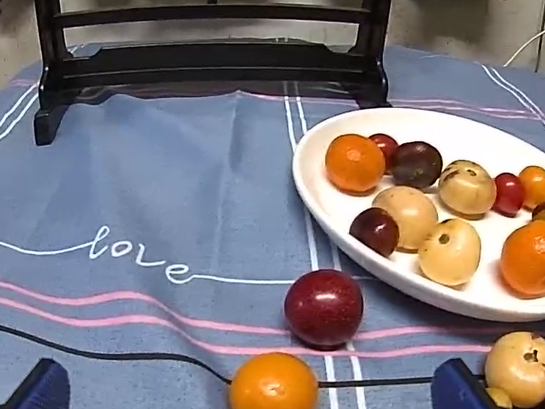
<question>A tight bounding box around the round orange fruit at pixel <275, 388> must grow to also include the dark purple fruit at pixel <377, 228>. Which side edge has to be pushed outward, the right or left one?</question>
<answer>right</answer>
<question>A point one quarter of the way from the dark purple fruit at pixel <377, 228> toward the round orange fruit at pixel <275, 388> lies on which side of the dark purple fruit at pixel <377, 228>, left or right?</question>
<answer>left</answer>
